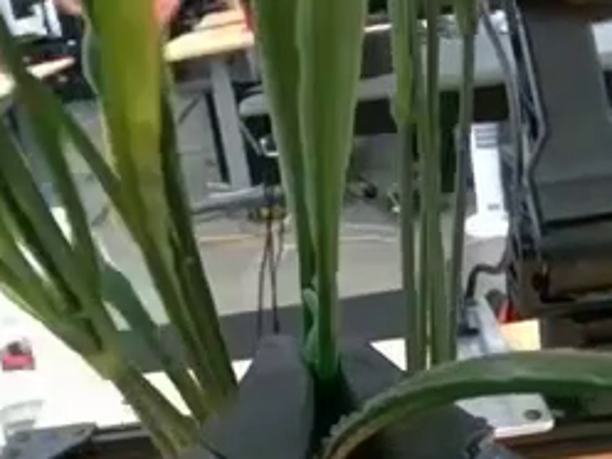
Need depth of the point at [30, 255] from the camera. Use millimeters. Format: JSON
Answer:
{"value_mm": 107}
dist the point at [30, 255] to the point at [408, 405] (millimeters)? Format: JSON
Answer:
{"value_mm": 57}
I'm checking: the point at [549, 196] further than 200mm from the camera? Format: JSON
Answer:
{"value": true}
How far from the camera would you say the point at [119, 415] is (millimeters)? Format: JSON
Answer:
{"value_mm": 554}
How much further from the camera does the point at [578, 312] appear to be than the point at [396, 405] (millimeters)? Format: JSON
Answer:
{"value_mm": 376}
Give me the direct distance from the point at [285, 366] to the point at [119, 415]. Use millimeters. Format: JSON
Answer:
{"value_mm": 492}
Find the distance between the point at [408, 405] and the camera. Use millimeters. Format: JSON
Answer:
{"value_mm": 81}
